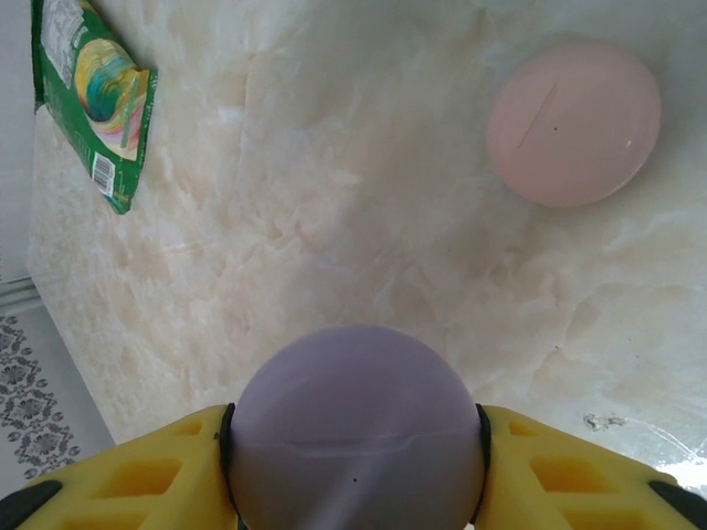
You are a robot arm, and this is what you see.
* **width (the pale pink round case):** 4.7 cm.
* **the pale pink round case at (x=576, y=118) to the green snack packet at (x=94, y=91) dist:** 31.4 cm.
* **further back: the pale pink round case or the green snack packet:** The green snack packet.
